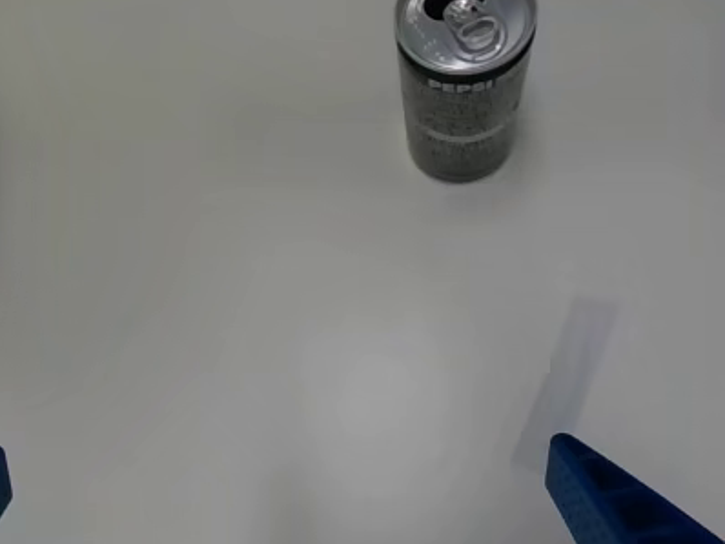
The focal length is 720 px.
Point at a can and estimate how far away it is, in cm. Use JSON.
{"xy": [465, 44], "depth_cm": 26.2}
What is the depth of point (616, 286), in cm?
32.3
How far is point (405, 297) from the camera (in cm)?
34.3
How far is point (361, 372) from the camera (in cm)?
33.7
